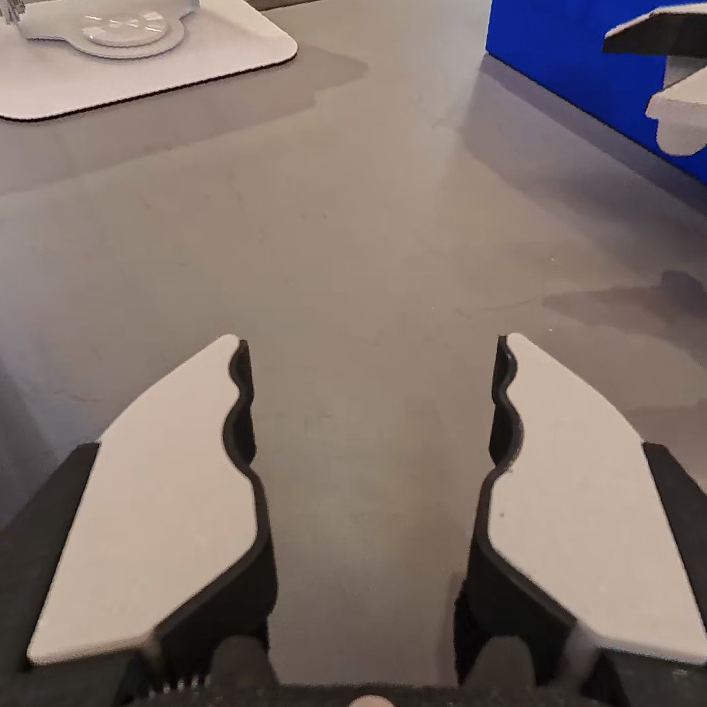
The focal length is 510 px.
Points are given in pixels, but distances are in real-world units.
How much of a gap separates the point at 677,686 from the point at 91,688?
64mm

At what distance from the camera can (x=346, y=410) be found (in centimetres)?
22.3

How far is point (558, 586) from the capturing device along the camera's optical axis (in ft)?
0.21

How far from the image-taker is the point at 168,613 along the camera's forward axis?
0.207 ft

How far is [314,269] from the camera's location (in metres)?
0.28

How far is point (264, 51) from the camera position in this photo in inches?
16.37

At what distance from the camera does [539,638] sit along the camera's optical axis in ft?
0.21

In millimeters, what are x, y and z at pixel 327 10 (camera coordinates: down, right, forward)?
(-310, -21, 481)

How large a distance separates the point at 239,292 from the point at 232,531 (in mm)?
202

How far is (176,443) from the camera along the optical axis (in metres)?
0.09

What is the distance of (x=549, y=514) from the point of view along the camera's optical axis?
0.242ft

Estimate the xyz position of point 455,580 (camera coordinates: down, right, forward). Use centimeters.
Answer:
(8.3, 3.8, 18.1)

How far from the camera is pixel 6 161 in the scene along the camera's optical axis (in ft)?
1.05

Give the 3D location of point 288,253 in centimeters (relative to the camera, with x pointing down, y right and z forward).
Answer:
(-5.3, -3.4, 28.3)

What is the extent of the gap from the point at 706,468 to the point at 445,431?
0.374 ft
